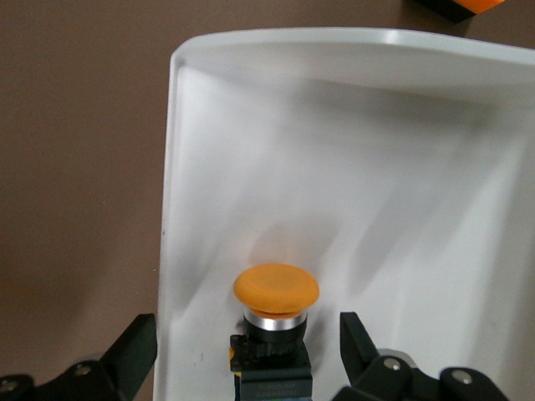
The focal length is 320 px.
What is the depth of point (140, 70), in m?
0.335
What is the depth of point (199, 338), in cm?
17.5
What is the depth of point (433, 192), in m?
0.169
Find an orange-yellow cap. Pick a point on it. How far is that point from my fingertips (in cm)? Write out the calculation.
Where the fingertips would meet: pixel (248, 319), depth: about 16.4 cm
Orange-yellow cap: pixel (276, 290), depth: about 15.0 cm
Forward = object depth - fingertip depth = 15.0 - 16.4 = -1.4 cm
Right of the fingertips: about 1.4 cm
Down from the fingertips: about -1.9 cm
Straight-line distance = sqrt(forward^2 + right^2 + down^2) = sqrt((-1.4)^2 + 1.4^2 + (-1.9)^2) = 2.7 cm
